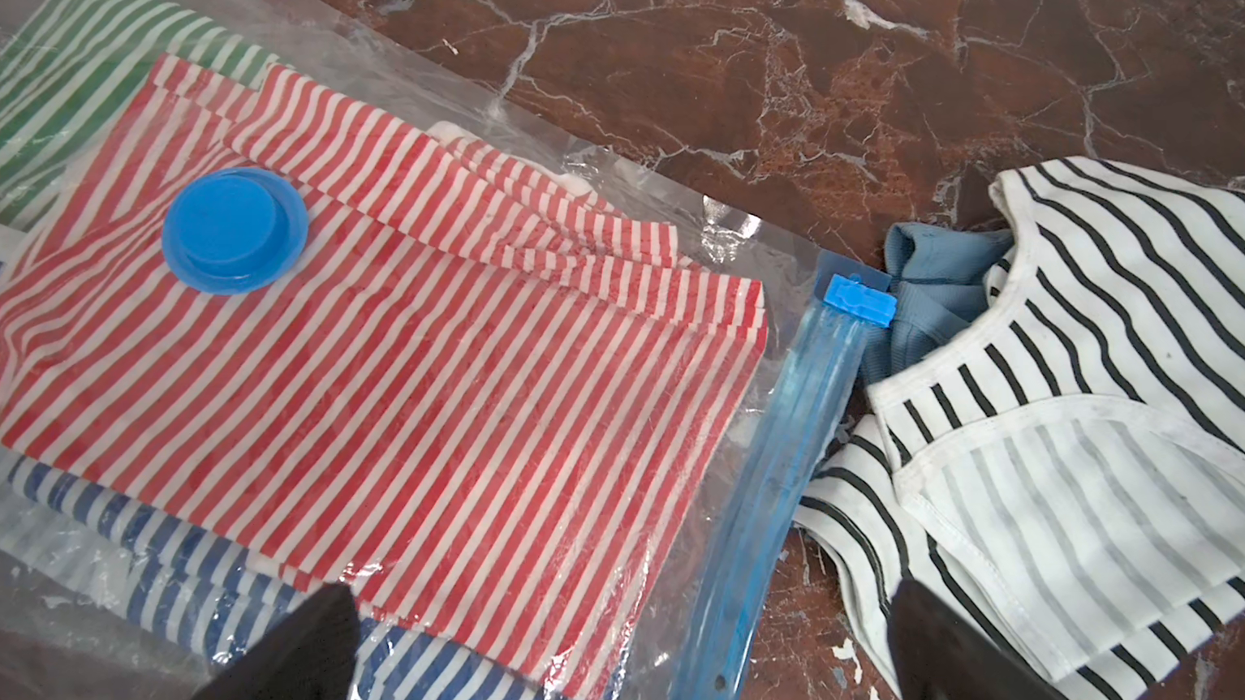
range to the blue garment @ (937, 260):
30 cm
the red-striped garment @ (445, 419) len:
30 cm
depth to the red-striped garment @ (445, 419):
23 cm
